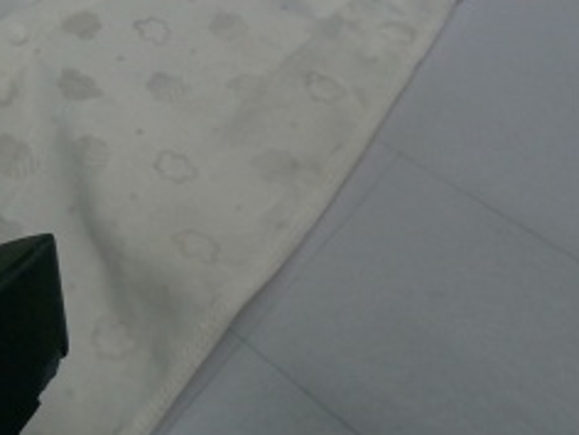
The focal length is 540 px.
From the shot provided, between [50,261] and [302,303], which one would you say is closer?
[50,261]

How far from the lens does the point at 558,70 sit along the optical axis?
0.725 feet

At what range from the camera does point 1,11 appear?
0.24 m

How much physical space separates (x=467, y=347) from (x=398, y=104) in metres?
0.10

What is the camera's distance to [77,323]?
177mm

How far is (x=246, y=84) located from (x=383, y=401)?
0.437 feet

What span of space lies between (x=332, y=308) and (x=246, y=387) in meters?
0.04

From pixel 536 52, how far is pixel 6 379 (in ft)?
0.75

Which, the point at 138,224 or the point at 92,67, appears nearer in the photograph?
the point at 138,224

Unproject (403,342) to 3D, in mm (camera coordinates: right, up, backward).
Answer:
(37, -41, -174)

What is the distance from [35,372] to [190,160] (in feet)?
0.43

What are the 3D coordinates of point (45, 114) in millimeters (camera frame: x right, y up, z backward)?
(-97, 41, -210)

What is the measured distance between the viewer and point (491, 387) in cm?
16.7

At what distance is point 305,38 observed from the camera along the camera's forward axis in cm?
23.1

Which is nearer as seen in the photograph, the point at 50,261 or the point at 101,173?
the point at 50,261

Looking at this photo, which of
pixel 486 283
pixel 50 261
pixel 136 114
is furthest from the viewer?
pixel 136 114

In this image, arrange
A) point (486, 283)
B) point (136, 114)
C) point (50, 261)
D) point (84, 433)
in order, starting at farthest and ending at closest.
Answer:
point (136, 114), point (486, 283), point (84, 433), point (50, 261)

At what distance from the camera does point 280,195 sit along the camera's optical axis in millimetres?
196

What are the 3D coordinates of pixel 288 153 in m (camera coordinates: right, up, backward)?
(-0.001, 0.024, -0.204)

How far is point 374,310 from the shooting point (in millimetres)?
179

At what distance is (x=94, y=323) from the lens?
0.581ft

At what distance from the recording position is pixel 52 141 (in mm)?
206

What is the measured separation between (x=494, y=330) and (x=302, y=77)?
12.2 centimetres
